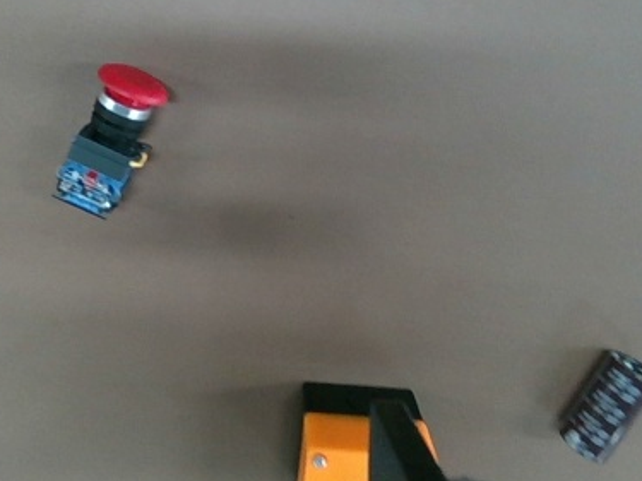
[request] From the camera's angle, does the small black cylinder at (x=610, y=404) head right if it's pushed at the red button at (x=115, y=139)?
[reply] no
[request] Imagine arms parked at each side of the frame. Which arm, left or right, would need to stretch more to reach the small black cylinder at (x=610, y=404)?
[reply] left
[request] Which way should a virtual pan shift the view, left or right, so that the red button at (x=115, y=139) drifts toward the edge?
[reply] right
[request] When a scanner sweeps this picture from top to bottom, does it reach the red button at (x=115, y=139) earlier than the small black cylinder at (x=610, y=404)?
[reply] yes
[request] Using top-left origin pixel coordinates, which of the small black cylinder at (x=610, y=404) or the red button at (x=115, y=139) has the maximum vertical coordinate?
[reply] the small black cylinder
